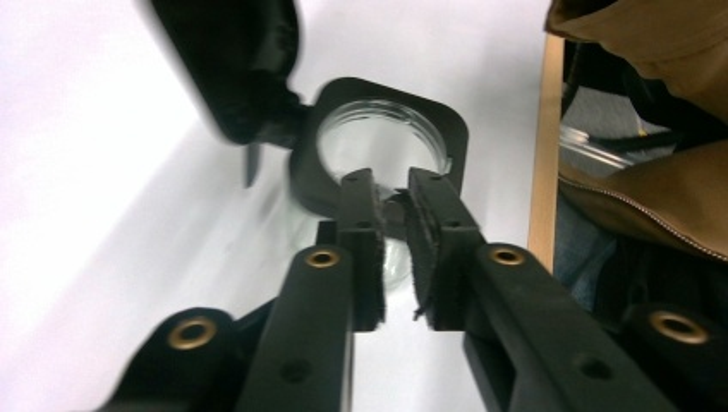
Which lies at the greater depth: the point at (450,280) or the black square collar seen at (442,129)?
black square collar seen at (442,129)
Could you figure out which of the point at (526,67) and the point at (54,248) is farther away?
point at (526,67)
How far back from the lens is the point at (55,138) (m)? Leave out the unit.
0.234
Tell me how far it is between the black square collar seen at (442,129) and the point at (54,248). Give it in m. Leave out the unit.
0.215
